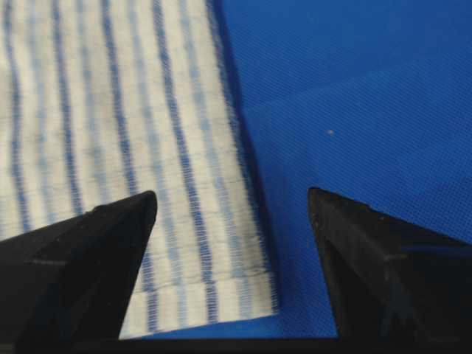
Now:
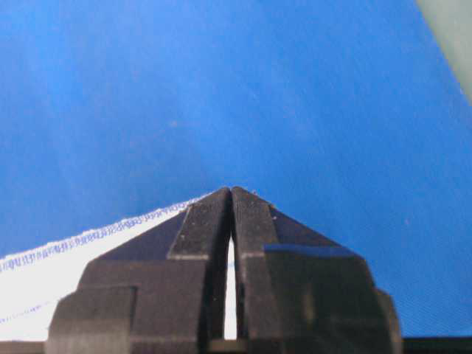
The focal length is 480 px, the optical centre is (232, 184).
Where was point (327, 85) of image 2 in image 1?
out of view
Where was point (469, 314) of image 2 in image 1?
out of view
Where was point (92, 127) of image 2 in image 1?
out of view
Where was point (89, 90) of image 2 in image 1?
out of view
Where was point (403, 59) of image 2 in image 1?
out of view
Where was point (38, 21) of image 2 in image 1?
out of view
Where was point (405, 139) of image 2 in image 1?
out of view
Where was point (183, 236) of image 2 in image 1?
on the gripper
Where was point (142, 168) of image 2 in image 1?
out of view
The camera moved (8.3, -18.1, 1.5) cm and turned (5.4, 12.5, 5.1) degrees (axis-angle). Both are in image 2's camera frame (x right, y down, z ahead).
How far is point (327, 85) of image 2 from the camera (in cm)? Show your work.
In image 1: out of view, so can't triangulate
Estimated depth ≈ 27.6 cm
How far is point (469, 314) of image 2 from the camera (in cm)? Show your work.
In image 1: out of view, so can't triangulate
Estimated depth ≈ 23.7 cm
